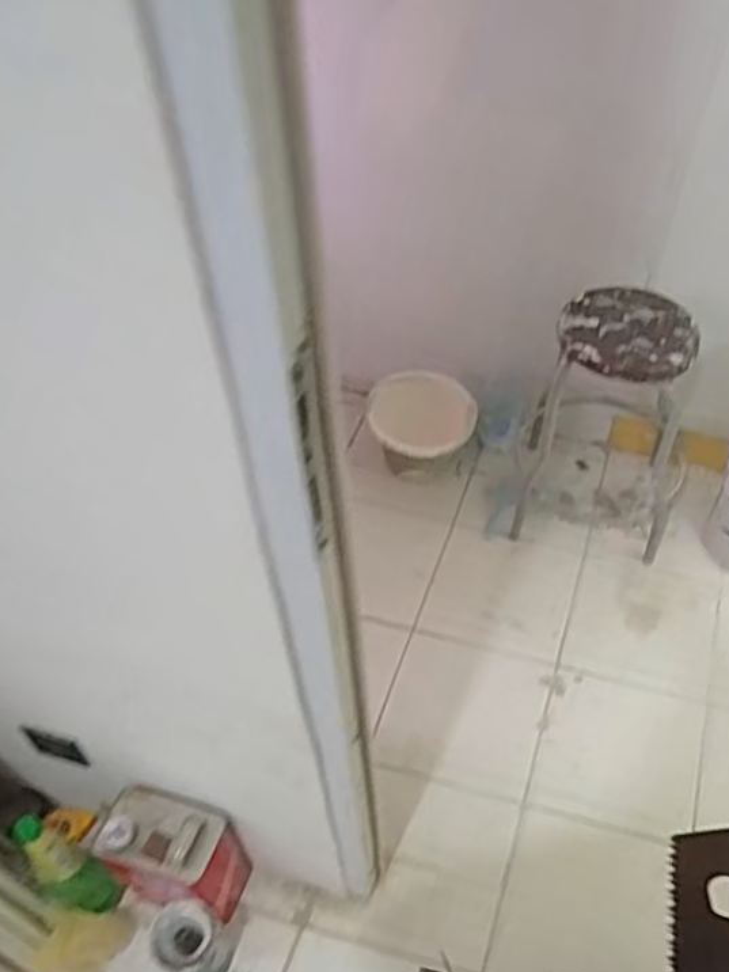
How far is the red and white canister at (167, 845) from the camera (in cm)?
133.6
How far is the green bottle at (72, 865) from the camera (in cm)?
127.8
